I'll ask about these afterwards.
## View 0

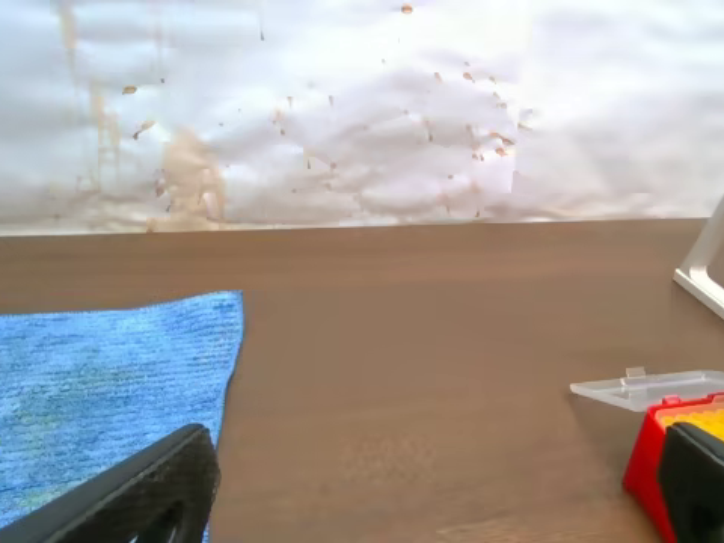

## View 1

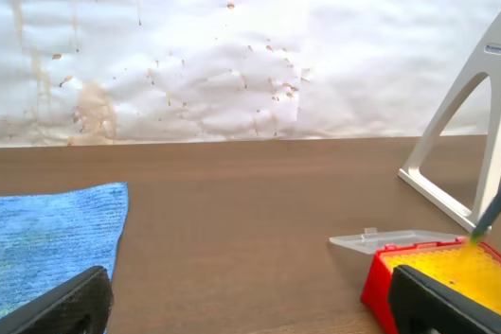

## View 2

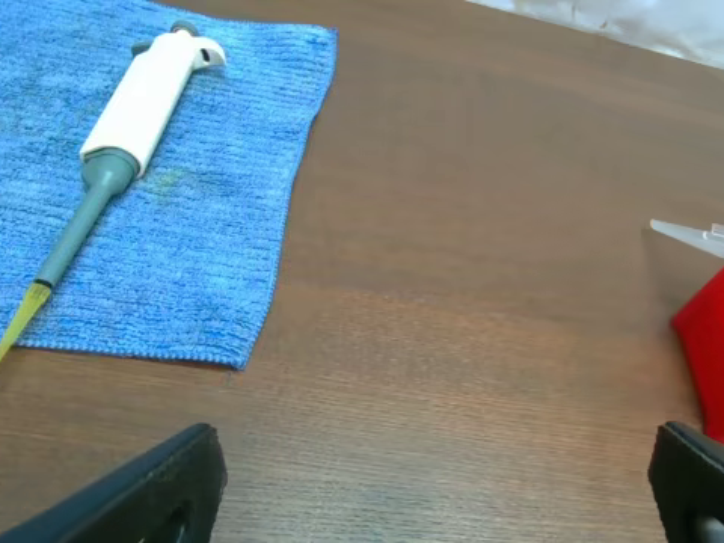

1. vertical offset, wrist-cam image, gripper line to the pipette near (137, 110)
Estimate: 3.3 centimeters up.
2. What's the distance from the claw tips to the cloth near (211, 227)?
21.5 centimeters away.
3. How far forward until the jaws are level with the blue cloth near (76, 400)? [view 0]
The blue cloth near (76, 400) is 16.9 centimeters ahead.
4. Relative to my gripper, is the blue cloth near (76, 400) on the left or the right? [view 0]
Left.
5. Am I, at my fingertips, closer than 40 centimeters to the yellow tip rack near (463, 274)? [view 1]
yes
